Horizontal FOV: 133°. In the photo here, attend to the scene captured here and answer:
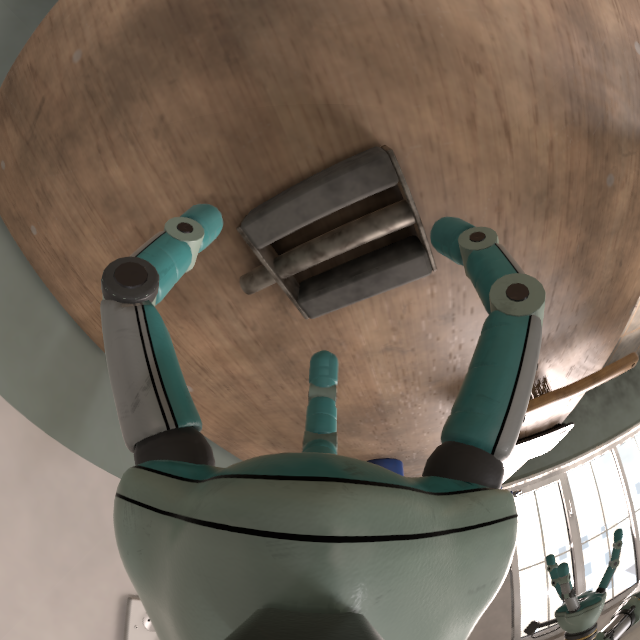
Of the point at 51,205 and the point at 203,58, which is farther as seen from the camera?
the point at 51,205

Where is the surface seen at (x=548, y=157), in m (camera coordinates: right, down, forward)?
(0.136, -0.096, 0.102)

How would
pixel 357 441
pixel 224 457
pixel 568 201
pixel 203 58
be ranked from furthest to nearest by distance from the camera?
pixel 224 457, pixel 357 441, pixel 568 201, pixel 203 58

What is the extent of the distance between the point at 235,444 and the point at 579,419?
2960 millimetres

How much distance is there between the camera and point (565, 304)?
0.175 metres

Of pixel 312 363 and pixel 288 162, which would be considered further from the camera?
pixel 312 363

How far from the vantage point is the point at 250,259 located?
167 millimetres

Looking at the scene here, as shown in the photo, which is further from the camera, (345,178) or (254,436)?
(254,436)

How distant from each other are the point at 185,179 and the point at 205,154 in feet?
0.065

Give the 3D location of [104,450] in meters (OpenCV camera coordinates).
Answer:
(-0.240, 0.146, 0.216)

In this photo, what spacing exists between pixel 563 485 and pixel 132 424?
9.469 ft

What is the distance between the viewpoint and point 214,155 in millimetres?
122

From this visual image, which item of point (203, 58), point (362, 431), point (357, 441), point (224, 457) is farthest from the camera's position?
point (224, 457)

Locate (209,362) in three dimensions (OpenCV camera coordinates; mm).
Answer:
(-105, 40, 244)

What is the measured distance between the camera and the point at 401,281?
0.484ft

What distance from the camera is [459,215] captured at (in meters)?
0.138

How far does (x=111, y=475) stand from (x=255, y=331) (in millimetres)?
248

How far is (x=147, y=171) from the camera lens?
12.4cm

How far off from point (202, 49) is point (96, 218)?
135 mm

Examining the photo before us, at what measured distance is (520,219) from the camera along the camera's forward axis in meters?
0.133

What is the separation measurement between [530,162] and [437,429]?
1.077 feet

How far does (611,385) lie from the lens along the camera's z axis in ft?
5.339

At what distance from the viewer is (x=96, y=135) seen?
0.335ft
